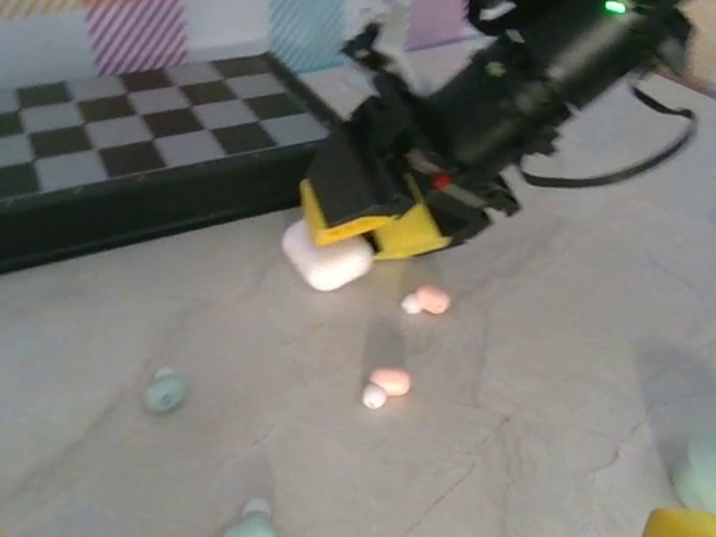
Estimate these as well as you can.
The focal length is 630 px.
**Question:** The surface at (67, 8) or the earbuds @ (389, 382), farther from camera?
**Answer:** the surface at (67, 8)

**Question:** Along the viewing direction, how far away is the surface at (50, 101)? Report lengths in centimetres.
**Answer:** 46.9 centimetres

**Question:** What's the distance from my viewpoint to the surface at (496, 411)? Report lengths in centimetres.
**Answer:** 32.6 centimetres

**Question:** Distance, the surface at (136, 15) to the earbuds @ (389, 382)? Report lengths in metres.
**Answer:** 0.421 metres

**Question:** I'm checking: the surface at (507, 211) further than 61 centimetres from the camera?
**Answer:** no

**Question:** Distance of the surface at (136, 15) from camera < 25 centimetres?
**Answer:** no

